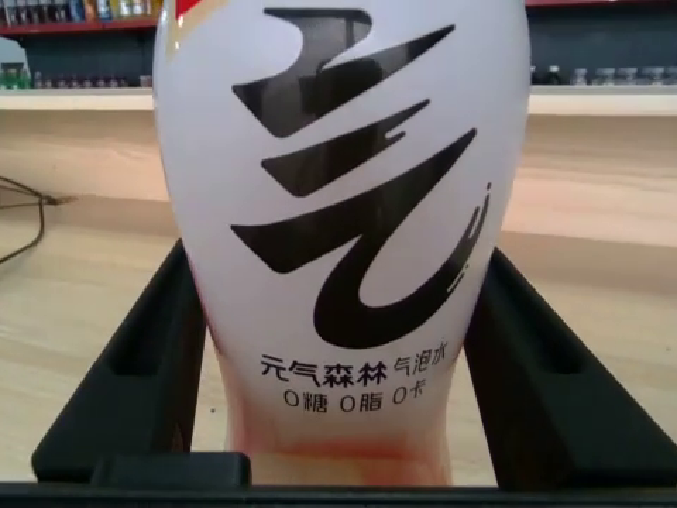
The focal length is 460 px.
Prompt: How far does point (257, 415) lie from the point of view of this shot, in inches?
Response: 3.8

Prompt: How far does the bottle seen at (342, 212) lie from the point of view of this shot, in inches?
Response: 2.8

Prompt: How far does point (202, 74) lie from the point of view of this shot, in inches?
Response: 2.6

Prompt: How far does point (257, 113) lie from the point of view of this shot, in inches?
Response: 2.6

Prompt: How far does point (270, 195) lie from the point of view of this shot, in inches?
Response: 2.8

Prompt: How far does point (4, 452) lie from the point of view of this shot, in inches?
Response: 10.2

